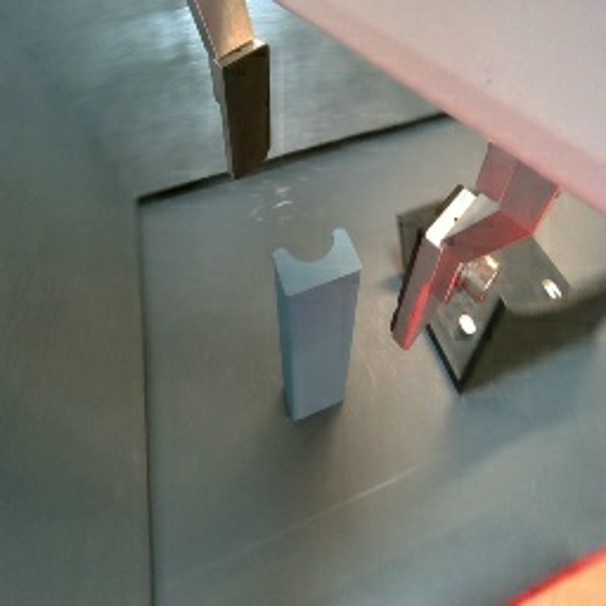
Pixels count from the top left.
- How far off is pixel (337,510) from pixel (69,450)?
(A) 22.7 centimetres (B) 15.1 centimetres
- B
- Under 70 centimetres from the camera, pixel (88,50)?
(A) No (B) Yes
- B
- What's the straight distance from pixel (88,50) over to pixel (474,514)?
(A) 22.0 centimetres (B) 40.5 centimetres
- B
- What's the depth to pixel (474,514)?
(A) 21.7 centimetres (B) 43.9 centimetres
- A
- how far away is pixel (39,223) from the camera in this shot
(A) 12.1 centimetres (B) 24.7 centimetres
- B
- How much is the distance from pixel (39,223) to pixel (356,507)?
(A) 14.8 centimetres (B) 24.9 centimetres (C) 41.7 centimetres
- B
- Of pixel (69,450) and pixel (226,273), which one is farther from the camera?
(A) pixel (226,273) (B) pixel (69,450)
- A
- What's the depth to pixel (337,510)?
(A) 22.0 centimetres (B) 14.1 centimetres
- A
